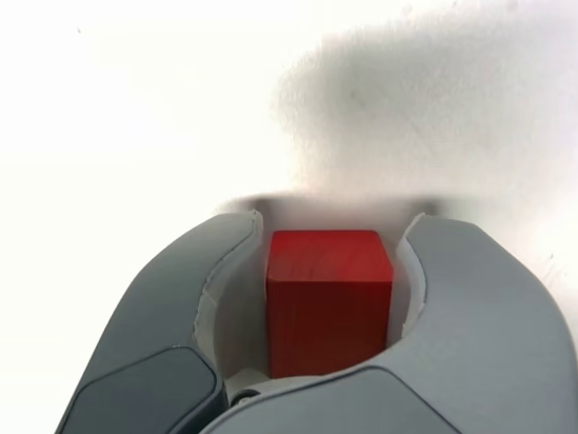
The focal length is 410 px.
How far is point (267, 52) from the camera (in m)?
0.132
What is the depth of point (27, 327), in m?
0.197
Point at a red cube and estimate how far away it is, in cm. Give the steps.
Position in the image: (329, 276)
Edge pixels: (267, 304), (389, 304)
Span in the image = 389 - 267 = 122 px
Real span: about 3.7 cm
Distance from the camera = focal length * real span / span in the image = 410 * 3.7 / 122 = 12.4 cm
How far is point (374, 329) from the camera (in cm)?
12.8
